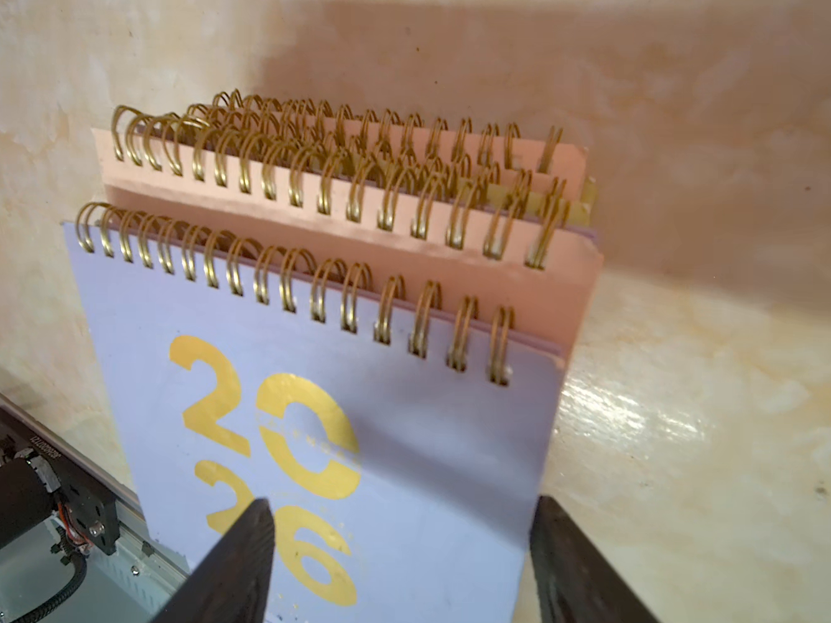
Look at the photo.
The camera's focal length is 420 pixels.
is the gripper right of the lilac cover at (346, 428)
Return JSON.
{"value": true}
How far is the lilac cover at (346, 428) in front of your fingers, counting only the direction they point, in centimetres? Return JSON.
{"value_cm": 2.1}
